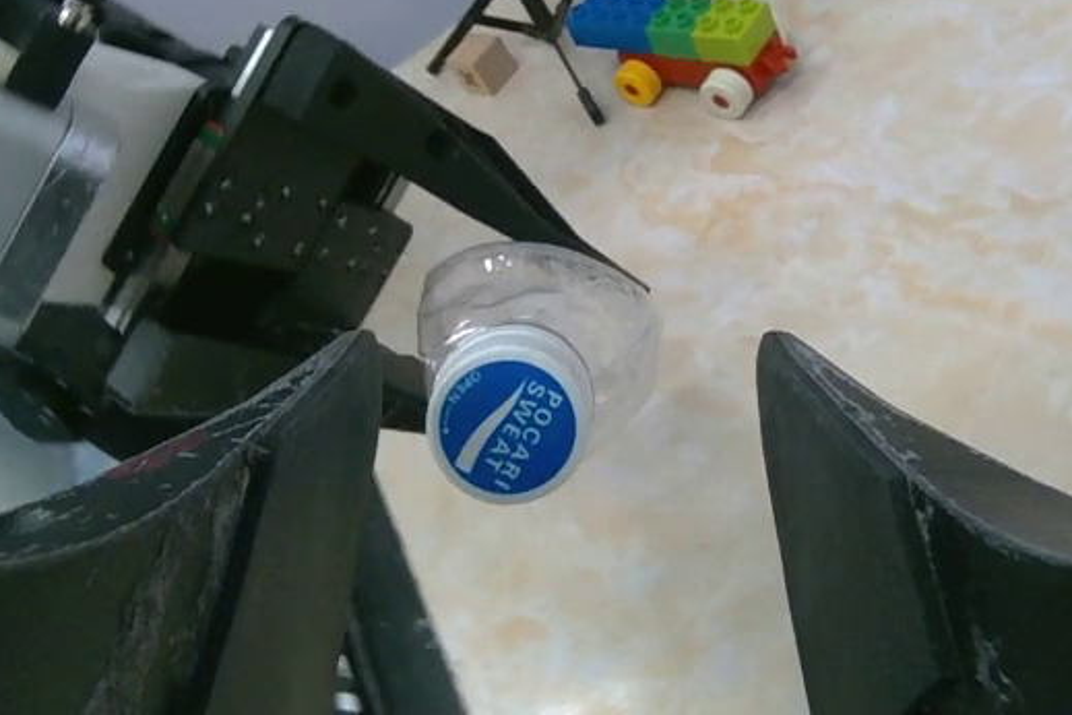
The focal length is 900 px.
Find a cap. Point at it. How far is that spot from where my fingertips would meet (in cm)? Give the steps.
Where the fingertips would meet: at (571, 348), depth ≈ 14.9 cm
Cap: at (513, 395), depth ≈ 15.9 cm
Forward = object depth - fingertip depth = 15.9 - 14.9 = 1.0 cm
Right of the fingertips ≈ -1.1 cm
Down from the fingertips ≈ 1.0 cm
Straight-line distance = √(forward² + right² + down²) = √(1.0² + (-1.1)² + 1.0²) = 1.8 cm
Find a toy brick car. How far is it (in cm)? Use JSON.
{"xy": [695, 42], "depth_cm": 48.5}
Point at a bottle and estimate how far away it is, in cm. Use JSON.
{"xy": [500, 342], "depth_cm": 16.2}
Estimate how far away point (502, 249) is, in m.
0.23
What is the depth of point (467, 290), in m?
0.21
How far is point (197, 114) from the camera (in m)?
0.21
